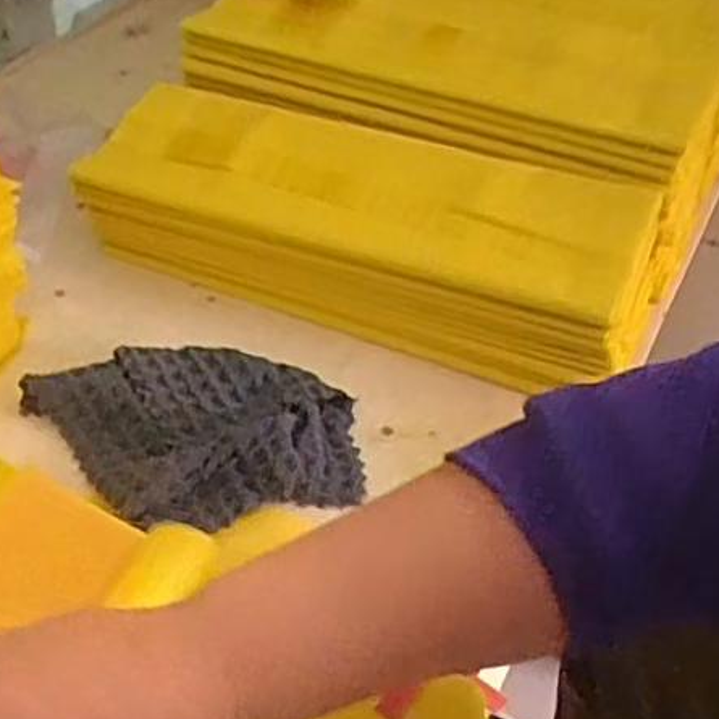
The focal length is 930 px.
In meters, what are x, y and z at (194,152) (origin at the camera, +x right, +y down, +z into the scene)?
(-0.114, -0.140, 0.646)

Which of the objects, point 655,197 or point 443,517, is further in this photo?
point 655,197

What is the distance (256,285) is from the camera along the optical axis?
64.0 cm

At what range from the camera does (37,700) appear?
28.2 cm

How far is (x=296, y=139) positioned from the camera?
66.3 cm

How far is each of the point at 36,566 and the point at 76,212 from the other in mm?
336

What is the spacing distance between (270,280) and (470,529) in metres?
0.365

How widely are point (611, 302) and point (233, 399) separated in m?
0.223

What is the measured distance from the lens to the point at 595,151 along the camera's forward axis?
0.632 metres

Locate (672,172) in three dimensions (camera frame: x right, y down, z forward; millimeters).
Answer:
(193, -115, 628)

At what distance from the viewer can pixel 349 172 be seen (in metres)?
0.639

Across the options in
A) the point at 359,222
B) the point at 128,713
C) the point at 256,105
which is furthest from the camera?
the point at 256,105

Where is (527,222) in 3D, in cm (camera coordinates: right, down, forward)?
(10.0, -8.1, 59.6)

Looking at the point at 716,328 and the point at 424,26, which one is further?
the point at 716,328

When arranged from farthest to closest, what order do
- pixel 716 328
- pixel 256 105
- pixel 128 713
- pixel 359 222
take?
pixel 716 328
pixel 256 105
pixel 359 222
pixel 128 713

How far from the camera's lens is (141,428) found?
0.530 m

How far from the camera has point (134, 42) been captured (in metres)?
0.933

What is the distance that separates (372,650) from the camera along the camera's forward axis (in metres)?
0.292

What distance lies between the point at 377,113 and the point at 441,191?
0.095 meters

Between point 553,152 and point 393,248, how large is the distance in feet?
0.438

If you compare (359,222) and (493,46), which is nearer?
(359,222)

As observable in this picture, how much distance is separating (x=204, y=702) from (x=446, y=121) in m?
0.471

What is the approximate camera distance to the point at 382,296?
602mm
